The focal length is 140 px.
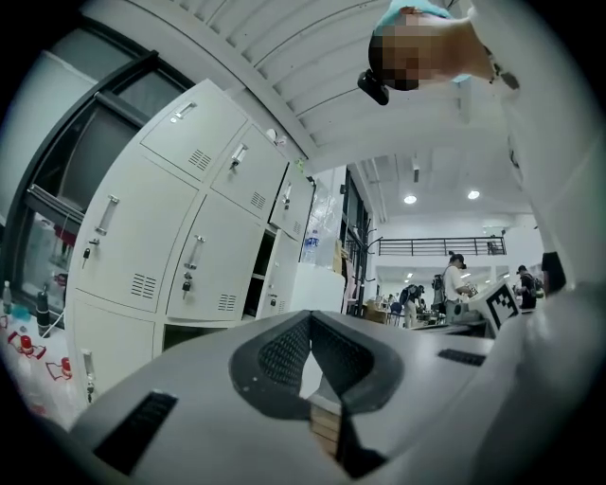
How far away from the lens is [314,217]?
3.198 ft

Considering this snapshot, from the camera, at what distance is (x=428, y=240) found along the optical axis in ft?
16.26

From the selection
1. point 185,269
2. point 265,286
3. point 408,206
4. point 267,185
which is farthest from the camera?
point 408,206

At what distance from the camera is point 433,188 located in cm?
417.8

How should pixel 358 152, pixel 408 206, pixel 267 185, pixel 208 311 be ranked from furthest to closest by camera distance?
pixel 408 206, pixel 358 152, pixel 267 185, pixel 208 311

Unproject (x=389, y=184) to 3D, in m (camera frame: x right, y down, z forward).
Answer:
(3.191, -2.189, 4.741)

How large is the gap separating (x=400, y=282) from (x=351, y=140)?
6689mm

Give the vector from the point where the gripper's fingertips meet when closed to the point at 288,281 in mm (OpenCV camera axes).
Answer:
(-95, 154, 618)

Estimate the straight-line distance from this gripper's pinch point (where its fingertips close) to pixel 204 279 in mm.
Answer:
461

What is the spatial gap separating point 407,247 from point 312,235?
6196 millimetres

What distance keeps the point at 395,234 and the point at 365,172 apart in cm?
310.1

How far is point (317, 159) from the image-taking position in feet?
5.46

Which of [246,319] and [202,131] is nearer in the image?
[202,131]

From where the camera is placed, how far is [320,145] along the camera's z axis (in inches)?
66.85

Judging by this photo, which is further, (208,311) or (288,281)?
(288,281)

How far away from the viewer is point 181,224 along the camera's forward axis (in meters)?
0.36

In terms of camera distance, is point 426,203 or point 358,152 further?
point 426,203

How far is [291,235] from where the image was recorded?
78.2 centimetres

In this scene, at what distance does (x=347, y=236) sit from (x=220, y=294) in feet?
12.08

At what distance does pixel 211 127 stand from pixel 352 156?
153.9 centimetres

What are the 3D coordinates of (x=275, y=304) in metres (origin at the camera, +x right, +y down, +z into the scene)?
(-0.116, 0.243, 0.525)

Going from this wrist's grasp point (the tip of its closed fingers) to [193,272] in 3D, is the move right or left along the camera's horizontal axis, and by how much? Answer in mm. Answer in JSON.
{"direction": "left", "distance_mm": 362}

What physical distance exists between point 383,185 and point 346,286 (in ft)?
15.82

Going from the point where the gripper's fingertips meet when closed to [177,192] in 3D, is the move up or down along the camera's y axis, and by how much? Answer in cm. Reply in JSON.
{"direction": "up", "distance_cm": 20.8}

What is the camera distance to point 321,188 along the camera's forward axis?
1.06 metres

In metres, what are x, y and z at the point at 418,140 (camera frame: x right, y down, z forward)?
(1.150, -1.036, 1.048)

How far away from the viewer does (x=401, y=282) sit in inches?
230.25
